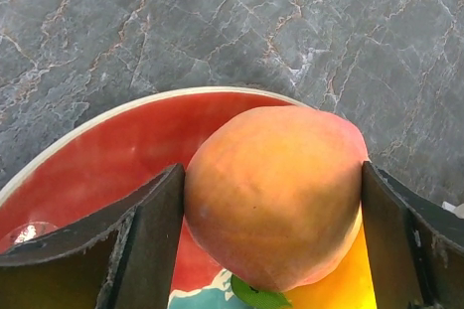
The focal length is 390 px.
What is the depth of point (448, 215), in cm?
9.3
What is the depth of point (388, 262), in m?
0.082
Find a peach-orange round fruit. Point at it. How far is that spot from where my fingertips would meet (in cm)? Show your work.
Where the fingertips would meet: pixel (273, 173), depth ~ 14.9 cm
Peach-orange round fruit: pixel (273, 180), depth ~ 12.4 cm
Ahead = object depth - fingertip depth = 12.4 - 14.9 = -2.5 cm
Right of the fingertips ~ 0.0 cm
Down from the fingertips ~ -0.1 cm
Total distance = sqrt(ahead**2 + right**2 + down**2) = sqrt((-2.5)**2 + 0.0**2 + (-0.1)**2) = 2.5 cm
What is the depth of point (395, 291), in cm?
7.8
